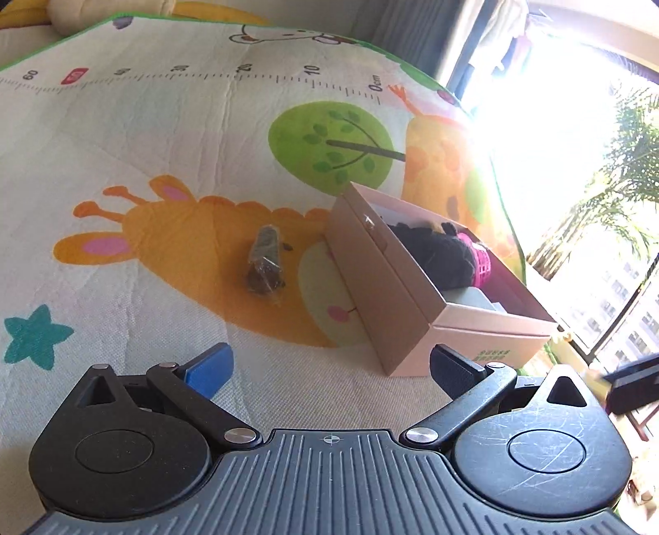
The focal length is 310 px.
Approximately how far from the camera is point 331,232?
326mm

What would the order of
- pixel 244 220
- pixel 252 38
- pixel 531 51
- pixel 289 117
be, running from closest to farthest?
1. pixel 244 220
2. pixel 289 117
3. pixel 252 38
4. pixel 531 51

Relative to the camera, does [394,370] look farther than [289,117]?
No

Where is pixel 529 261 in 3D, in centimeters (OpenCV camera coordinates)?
(125.6, -6.1, 166.4)

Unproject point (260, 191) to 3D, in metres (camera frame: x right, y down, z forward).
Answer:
(-0.082, -0.092, 0.343)

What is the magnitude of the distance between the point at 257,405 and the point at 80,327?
10.6 centimetres

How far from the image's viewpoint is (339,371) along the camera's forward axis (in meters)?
0.19

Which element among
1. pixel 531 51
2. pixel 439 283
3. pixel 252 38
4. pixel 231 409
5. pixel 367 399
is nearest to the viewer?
pixel 231 409

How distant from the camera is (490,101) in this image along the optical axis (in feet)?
6.78

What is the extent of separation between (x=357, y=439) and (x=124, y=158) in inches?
14.78

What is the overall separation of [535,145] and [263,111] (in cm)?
227.9

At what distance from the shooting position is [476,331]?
0.643 ft

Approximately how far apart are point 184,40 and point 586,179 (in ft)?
6.87

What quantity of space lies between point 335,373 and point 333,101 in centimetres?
35.3

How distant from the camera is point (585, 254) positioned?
5.104 feet

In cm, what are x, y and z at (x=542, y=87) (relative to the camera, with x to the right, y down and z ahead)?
(152.7, -132.4, 153.1)

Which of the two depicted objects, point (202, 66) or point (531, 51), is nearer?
point (202, 66)

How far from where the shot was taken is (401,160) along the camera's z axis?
0.40 metres

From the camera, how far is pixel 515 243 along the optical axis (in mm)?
534

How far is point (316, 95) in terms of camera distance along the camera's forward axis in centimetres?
36.9

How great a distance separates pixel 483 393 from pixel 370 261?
0.585 feet

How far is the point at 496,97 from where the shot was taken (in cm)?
195.8
